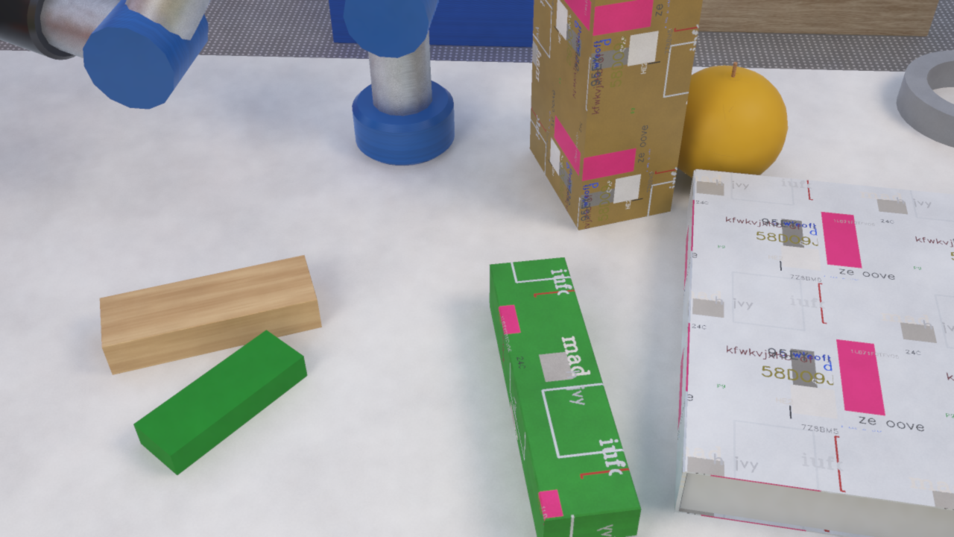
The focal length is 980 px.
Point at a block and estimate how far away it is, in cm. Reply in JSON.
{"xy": [207, 314], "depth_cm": 56.0}
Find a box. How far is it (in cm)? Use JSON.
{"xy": [560, 405], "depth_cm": 49.1}
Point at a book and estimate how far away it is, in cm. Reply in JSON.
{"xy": [817, 356], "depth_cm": 51.6}
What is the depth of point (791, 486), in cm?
45.5
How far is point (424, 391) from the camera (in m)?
0.55
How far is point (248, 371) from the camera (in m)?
0.54
